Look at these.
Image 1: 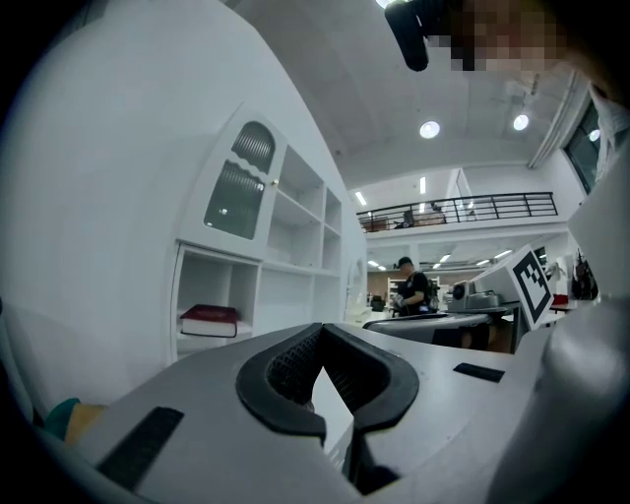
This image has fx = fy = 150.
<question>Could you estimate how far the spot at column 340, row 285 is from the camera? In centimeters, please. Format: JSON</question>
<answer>{"answer_cm": 110.1}</answer>
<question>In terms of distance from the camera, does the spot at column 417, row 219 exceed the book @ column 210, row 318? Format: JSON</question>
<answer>{"answer": true}</answer>
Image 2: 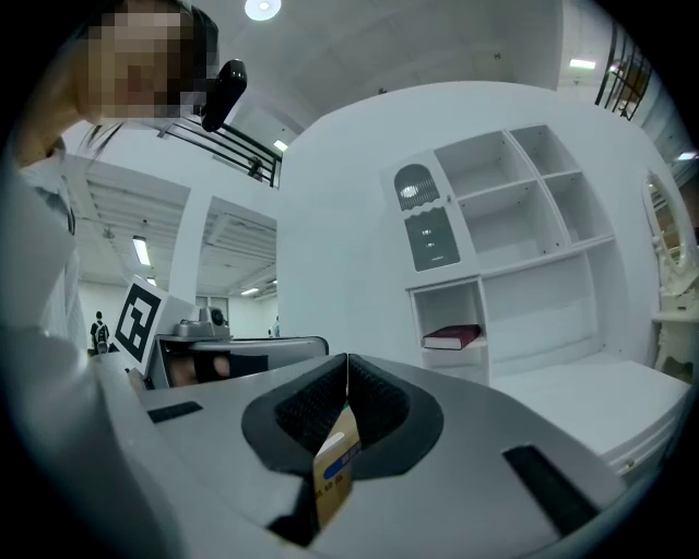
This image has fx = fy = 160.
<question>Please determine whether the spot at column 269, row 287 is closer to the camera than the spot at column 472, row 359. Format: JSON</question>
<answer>{"answer": false}</answer>
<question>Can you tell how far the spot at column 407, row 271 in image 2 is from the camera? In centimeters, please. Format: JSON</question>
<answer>{"answer_cm": 66.2}</answer>
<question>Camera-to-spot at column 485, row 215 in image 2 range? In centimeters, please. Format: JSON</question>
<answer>{"answer_cm": 69.2}</answer>
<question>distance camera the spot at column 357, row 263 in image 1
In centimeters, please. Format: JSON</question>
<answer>{"answer_cm": 213.0}</answer>
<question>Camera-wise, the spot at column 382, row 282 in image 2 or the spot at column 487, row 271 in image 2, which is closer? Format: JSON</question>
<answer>{"answer": "spot at column 487, row 271 in image 2"}</answer>
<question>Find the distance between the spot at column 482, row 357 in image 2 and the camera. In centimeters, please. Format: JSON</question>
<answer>{"answer_cm": 60.4}</answer>
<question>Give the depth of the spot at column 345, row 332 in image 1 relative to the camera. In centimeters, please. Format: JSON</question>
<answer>{"answer_cm": 9.4}</answer>
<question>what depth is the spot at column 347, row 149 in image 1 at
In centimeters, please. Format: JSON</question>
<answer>{"answer_cm": 437.1}</answer>
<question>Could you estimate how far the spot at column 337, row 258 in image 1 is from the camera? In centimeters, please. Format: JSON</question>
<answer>{"answer_cm": 113.3}</answer>
